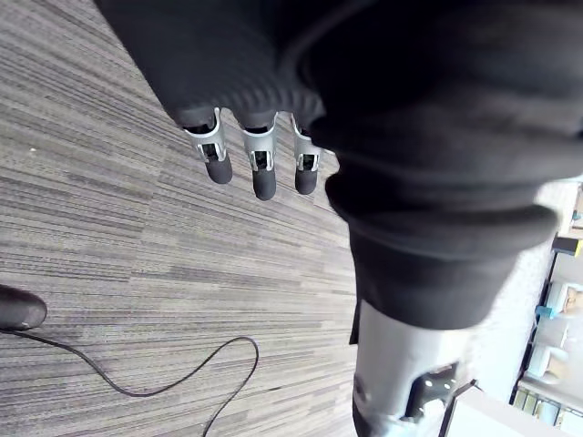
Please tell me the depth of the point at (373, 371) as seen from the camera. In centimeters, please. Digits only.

8.6

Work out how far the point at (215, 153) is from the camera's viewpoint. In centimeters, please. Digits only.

14.2

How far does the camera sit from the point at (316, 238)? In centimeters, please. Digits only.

91.4

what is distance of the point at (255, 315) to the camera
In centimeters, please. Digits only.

80.1

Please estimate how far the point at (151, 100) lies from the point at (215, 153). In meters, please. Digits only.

0.494

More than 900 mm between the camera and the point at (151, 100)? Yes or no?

No.

